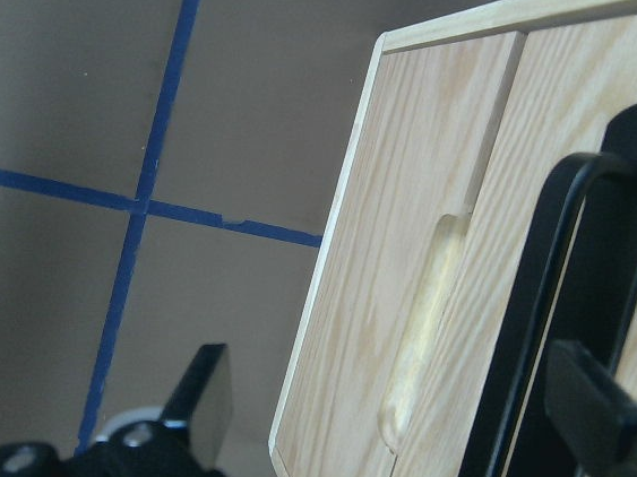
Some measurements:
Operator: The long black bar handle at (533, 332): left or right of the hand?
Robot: right
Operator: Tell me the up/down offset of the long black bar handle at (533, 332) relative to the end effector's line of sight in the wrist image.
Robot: 0.6 centimeters up
